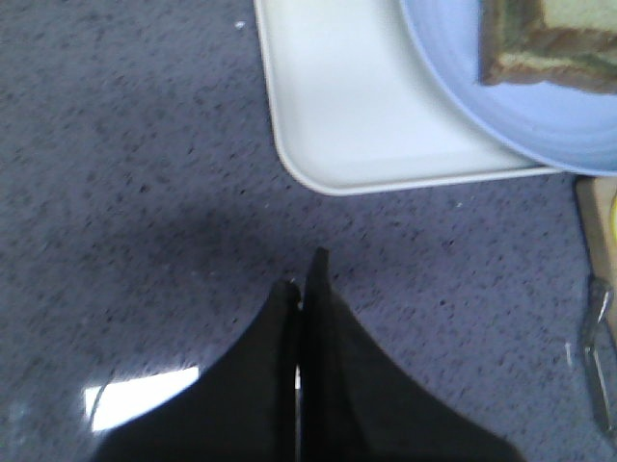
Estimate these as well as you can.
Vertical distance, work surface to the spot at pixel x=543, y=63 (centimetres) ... 3
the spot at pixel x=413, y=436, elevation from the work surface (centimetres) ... 20
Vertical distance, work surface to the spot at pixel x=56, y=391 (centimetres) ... 0
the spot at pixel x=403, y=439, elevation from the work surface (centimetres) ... 20
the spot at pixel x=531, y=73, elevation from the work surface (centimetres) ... 3
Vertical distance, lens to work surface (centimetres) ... 26
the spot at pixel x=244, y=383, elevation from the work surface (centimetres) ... 18
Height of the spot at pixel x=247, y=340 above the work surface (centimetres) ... 16
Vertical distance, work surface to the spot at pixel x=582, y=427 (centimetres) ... 0
